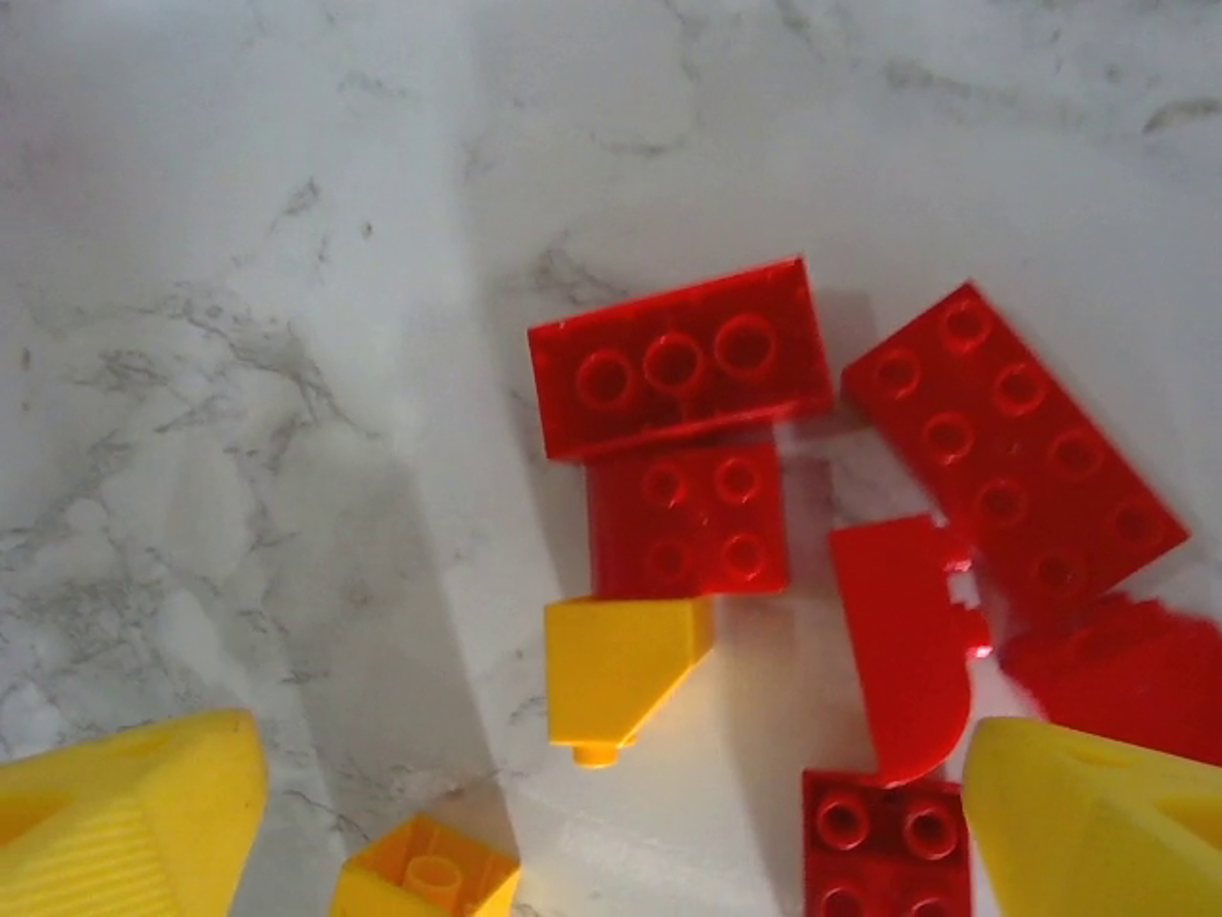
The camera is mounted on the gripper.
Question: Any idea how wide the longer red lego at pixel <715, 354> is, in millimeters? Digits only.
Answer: 33

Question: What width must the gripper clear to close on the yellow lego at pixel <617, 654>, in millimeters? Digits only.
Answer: 27

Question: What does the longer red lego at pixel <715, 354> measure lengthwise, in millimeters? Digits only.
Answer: 63

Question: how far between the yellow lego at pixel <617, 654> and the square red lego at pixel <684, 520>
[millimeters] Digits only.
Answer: 32

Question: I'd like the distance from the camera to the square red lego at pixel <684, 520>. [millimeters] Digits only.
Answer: 162

